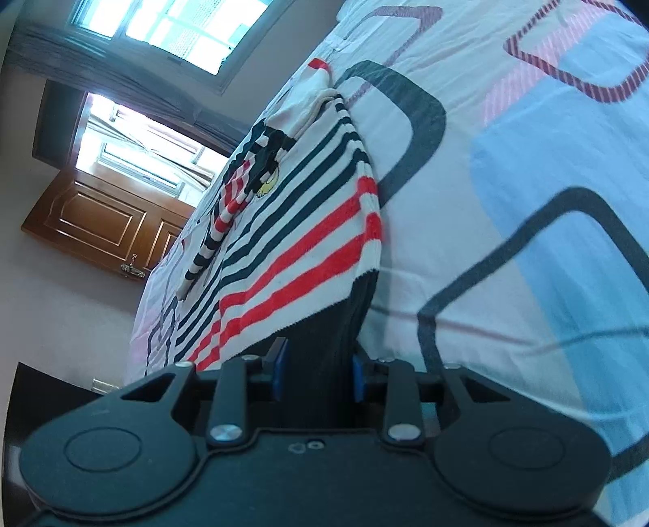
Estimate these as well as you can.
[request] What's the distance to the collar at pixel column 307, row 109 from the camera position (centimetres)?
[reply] 33.2 centimetres
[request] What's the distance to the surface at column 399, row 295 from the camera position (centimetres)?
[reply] 14.9 centimetres
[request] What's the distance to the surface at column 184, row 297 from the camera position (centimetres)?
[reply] 53.0 centimetres
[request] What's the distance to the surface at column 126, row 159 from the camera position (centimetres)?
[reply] 328.1 centimetres
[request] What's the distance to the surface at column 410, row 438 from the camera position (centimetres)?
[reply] 5.5 centimetres
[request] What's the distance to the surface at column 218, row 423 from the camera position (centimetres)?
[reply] 6.1 centimetres
